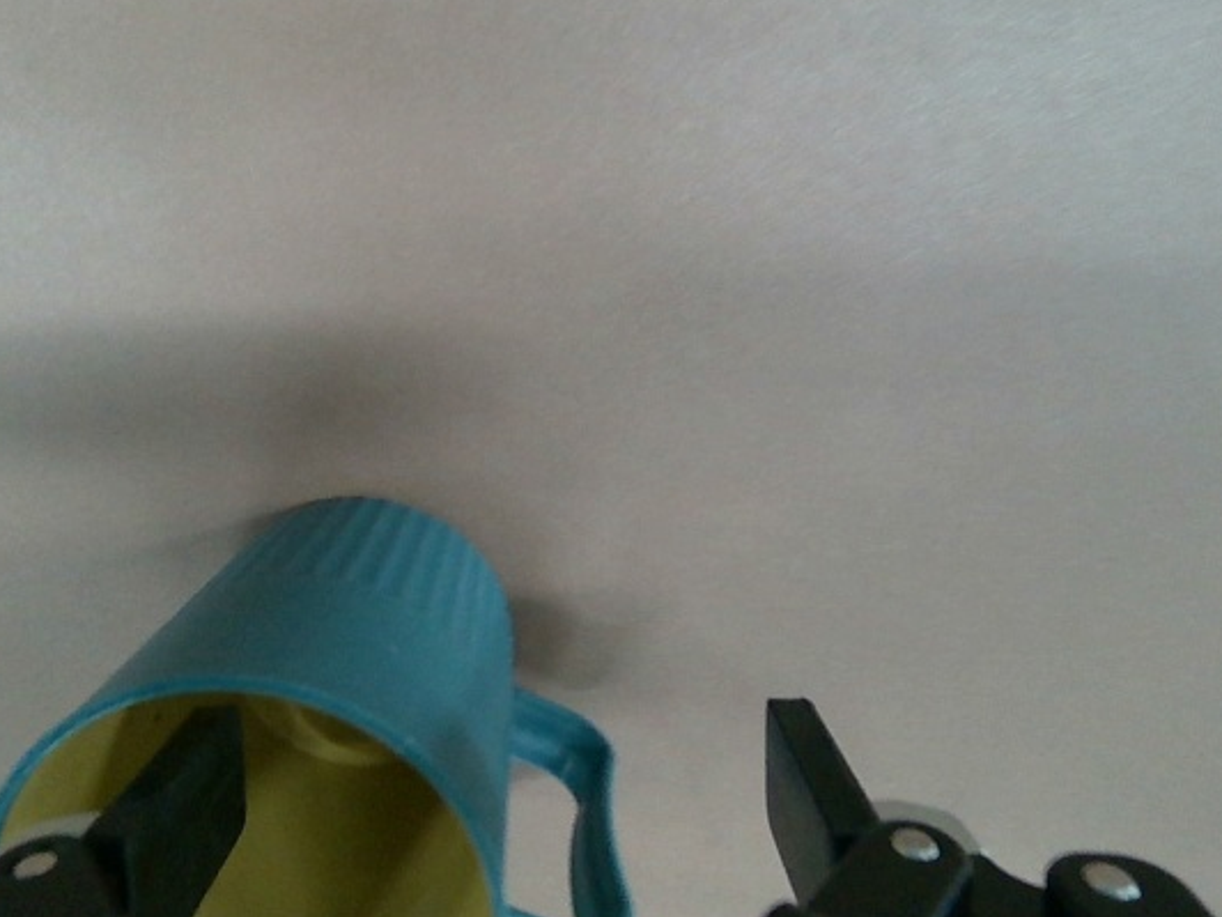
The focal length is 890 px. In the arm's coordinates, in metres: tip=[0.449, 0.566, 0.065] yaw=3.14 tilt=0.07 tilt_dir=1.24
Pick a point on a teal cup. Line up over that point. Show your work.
Teal cup: pixel (366, 642)
Spot straight below the gripper: (505, 715)
Error right in the image ≈ -0.024 m
Error up in the image ≈ 0.016 m
Image right, in the arm's axes = (cos(yaw), sin(yaw)) = (cos(3.14), sin(3.14)) = (-1.000, 0.002)
Image up, in the arm's axes = (-sin(yaw), cos(yaw)) = (-0.002, -1.000)
Move = error right × image right + error up × image up = -0.024 × (-1.000, 0.002) + 0.016 × (-0.002, -1.000) = (0.024, -0.016) m
Goal = tip + move = (0.449, 0.566) + (0.024, -0.016) = (0.473, 0.550) m
Distance to move = √(0.024² + (-0.016)²) = 0.029 m
Lined up to begin with (within 0.02 m)? 0.029 ≥ 0.02, so no
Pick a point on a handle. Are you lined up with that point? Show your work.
Handle: pixel (591, 803)
Spot straight below the gripper: (505, 715)
Error right in the image ≈ 0.017 m
Error up in the image ≈ -0.043 m
Image right, in the arm's axes = (cos(yaw), sin(yaw)) = (cos(3.14), sin(3.14)) = (-1.000, 0.002)
Image up, in the arm's axes = (-sin(yaw), cos(yaw)) = (-0.002, -1.000)
Move = error right × image right + error up × image up = 0.017 × (-1.000, 0.002) + (-0.043) × (-0.002, -1.000) = (-0.017, 0.043) m
Goal = tip + move = (0.449, 0.566) + (-0.017, 0.043) = (0.432, 0.609) m
Distance to move = √((-0.017)² + 0.043²) = 0.046 m
Lined up (within 0.02 m)? 0.046 ≥ 0.02, so no
